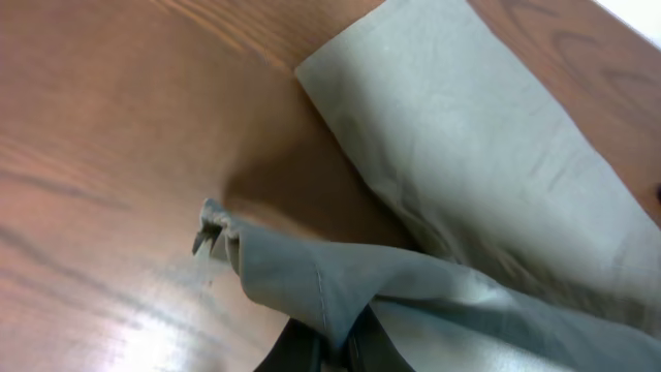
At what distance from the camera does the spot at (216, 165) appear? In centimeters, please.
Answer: Estimated at 31.7 centimeters.
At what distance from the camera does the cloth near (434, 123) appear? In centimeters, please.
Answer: Estimated at 39.2 centimeters.
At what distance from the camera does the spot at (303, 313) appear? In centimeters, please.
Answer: Estimated at 7.7 centimeters.
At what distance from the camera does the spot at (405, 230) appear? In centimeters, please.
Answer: Estimated at 36.4 centimeters.
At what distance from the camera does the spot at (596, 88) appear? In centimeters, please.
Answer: Estimated at 47.9 centimeters.
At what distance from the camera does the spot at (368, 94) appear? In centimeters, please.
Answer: Estimated at 37.2 centimeters.
